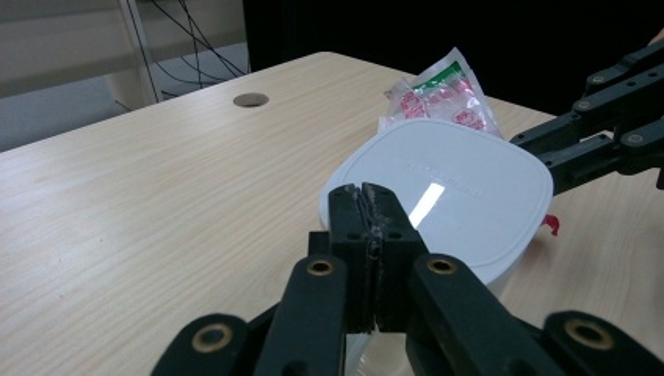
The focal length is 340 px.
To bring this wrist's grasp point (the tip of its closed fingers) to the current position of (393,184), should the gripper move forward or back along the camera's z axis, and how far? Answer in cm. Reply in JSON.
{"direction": "forward", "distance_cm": 2.8}

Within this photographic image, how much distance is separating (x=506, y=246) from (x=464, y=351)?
0.068 m

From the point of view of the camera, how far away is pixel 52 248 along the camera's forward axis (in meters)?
0.253

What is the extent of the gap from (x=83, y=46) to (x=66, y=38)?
0.184ft

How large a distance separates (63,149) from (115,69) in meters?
1.317

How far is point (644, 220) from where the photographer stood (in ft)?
0.997

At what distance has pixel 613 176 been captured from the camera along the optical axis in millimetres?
358

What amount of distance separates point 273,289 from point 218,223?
8.3 centimetres

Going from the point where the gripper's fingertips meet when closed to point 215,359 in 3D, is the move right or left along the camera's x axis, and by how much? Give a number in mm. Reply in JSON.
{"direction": "left", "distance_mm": 27}

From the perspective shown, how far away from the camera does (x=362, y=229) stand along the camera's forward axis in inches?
3.41

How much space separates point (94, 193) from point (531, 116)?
51.6cm

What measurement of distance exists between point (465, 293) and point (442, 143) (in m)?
0.110

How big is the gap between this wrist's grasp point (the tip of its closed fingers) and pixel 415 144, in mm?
64

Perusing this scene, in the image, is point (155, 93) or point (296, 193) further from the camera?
point (155, 93)

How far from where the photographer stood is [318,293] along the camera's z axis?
64mm

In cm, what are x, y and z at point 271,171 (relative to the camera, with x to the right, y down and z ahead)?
(-6.1, -1.7, 34.4)

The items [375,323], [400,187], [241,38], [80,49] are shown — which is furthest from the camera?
[241,38]

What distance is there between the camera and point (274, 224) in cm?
28.2

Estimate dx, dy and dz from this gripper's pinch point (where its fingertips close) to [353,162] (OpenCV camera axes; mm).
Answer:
(0, -19, 40)

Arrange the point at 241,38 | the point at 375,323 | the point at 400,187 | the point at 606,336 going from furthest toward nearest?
the point at 241,38 → the point at 400,187 → the point at 375,323 → the point at 606,336

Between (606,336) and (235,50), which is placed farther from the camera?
(235,50)

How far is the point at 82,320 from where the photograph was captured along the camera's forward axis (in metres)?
0.208

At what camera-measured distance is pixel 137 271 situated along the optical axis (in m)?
0.238

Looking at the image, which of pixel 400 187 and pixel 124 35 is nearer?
pixel 400 187

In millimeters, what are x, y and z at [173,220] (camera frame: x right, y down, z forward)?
(-132, 26, 282)

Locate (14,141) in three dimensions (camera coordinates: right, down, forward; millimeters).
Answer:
(-1465, -215, 1558)

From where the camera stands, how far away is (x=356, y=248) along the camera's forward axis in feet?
0.264
